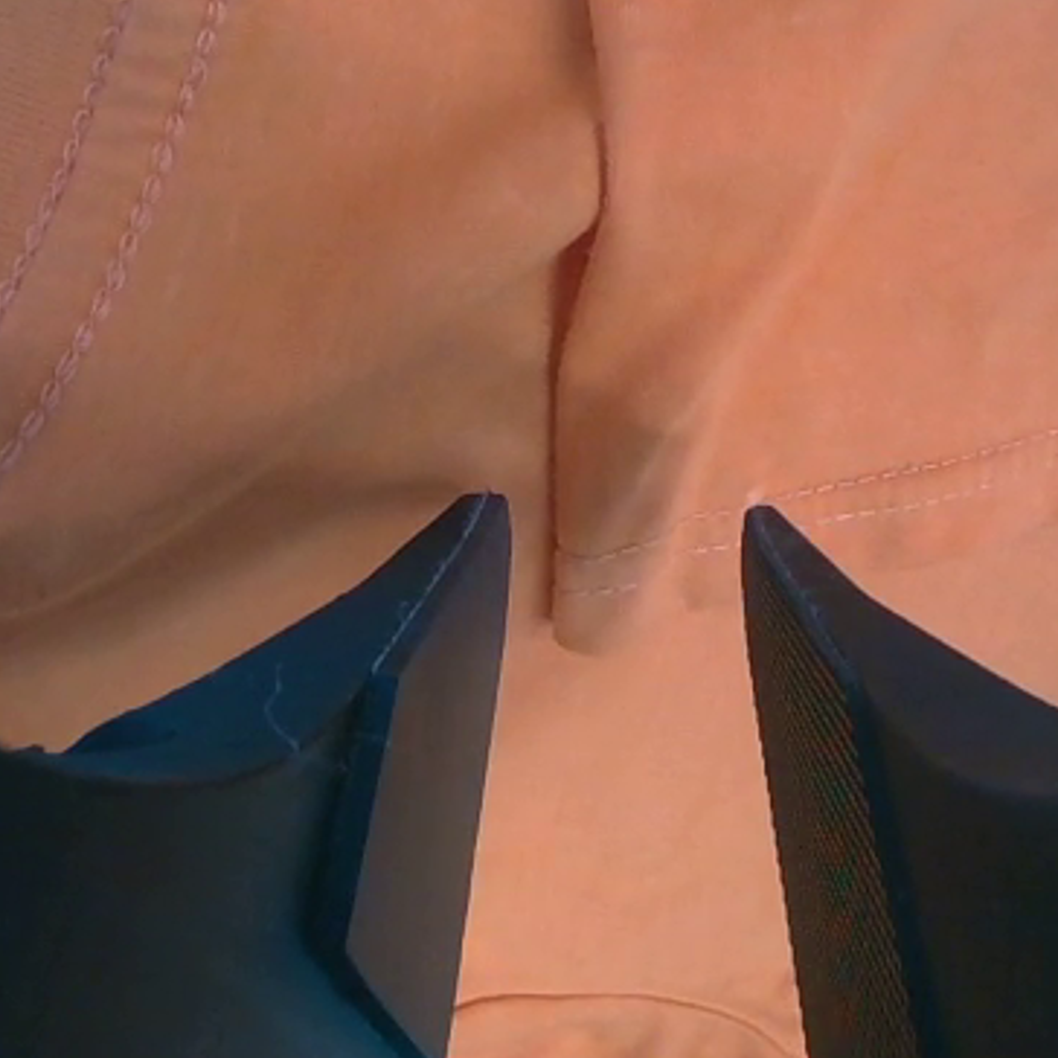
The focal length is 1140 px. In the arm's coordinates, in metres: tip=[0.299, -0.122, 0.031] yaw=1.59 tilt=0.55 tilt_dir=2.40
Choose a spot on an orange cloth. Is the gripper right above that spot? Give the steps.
Orange cloth: at (928, 117)
Going straight down, the gripper lands at: (575, 473)
Error right in the image ≈ 0.057 m
Error up in the image ≈ 0.043 m
Image right, in the arm's axes = (cos(yaw), sin(yaw)) = (cos(1.59), sin(1.59)) = (-0.019, 1.000)
Image up, in the arm's axes = (-sin(yaw), cos(yaw)) = (-1.000, -0.019)
Move = error right × image right + error up × image up = 0.057 × (-0.019, 1.000) + 0.043 × (-1.000, -0.019) = (-0.044, 0.056) m
Target = tip + move = (0.299, -0.122) + (-0.044, 0.056) = (0.255, -0.066) m
Distance to move = √((-0.044)² + 0.056²) = 0.071 m
Lined up (within 0.02 m)? 0.071 ≥ 0.02, so no
